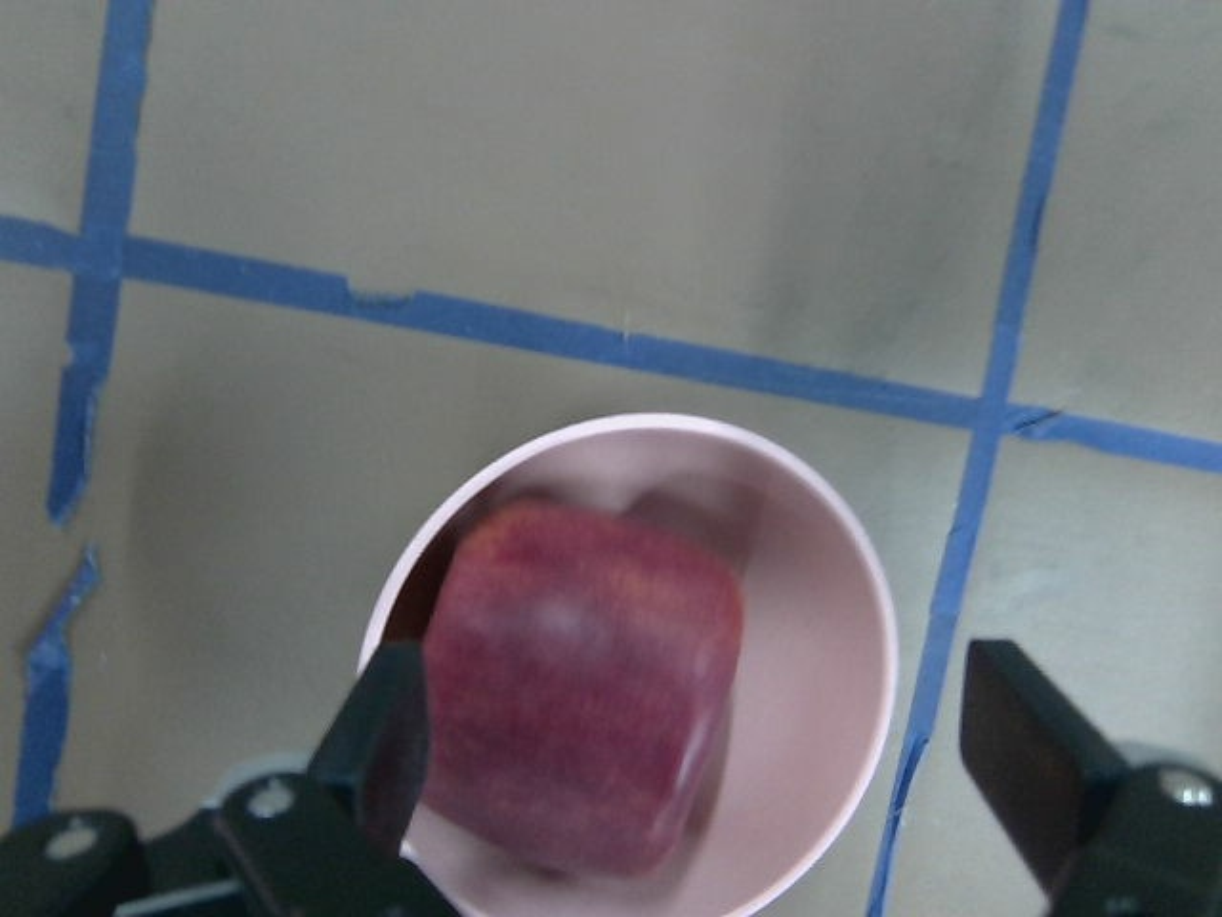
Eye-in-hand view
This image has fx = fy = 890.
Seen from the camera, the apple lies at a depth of 0.191 m.
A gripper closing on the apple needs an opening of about 0.067 m.
